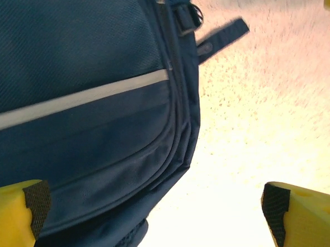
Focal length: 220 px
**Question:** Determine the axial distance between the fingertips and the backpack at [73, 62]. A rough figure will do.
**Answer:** approximately 10 cm

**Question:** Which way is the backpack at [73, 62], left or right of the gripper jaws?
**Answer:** left

